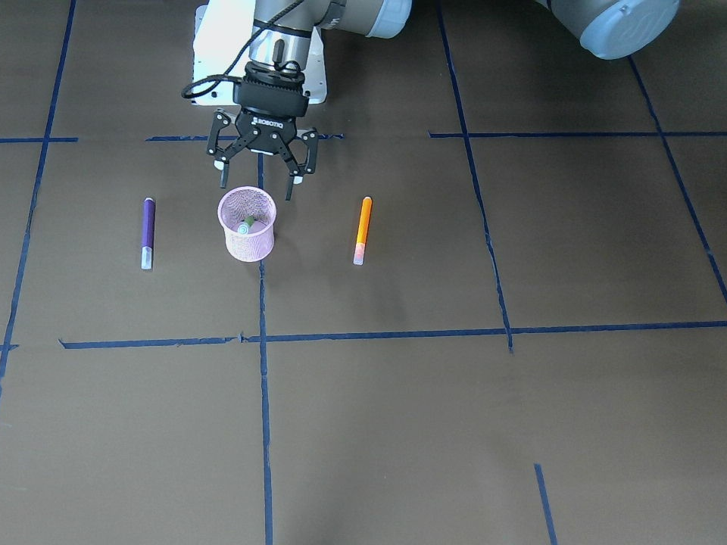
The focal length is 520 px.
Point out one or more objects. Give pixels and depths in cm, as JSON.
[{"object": "pink mesh pen holder", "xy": [248, 213], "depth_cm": 90.6}, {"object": "purple highlighter pen", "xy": [148, 223], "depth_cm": 90.2}, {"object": "orange highlighter pen", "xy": [366, 215], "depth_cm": 92.7}]
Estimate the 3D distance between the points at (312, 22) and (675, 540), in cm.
86.2
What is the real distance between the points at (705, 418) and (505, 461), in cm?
33.4
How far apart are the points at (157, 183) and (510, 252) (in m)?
0.64
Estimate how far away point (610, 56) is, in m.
0.76
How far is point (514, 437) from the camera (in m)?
0.79
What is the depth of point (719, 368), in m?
0.85
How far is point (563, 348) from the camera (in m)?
0.85
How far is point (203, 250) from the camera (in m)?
0.89
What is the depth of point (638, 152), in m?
1.02
